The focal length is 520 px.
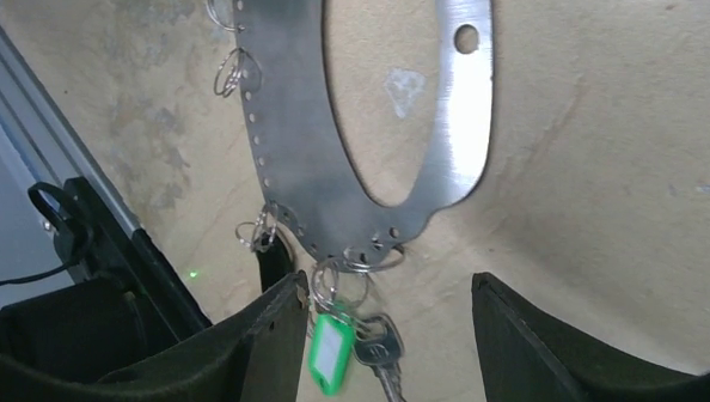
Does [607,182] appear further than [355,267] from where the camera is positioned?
No

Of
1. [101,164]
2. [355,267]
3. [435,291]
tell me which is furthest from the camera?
[101,164]

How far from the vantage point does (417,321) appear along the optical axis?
0.198 m

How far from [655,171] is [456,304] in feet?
0.269

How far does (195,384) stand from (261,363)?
0.028m

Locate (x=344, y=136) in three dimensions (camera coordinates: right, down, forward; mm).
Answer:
(-4, -25, 204)

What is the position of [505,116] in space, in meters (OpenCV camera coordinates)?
(0.047, -0.026, 0.159)

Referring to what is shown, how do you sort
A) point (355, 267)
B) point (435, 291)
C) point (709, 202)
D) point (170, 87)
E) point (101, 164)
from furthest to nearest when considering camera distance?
point (101, 164), point (170, 87), point (355, 267), point (435, 291), point (709, 202)

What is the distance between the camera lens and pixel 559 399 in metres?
0.070

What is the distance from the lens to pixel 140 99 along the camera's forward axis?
0.297 metres

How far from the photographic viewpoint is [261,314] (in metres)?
0.108

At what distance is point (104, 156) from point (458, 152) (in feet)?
0.834

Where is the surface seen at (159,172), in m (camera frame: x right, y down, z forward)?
(-0.108, -0.016, 0.298)

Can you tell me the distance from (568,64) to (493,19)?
0.090 ft

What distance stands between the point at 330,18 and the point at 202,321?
186 millimetres

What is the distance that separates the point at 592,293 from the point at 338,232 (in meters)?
0.101

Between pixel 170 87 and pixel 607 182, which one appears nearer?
pixel 607 182

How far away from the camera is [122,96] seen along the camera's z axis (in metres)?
0.309

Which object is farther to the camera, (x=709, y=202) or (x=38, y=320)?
(x=38, y=320)

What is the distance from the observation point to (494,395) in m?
0.115

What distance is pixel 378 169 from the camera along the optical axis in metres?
0.196

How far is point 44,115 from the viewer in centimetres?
38.3

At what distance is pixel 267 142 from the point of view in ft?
0.749
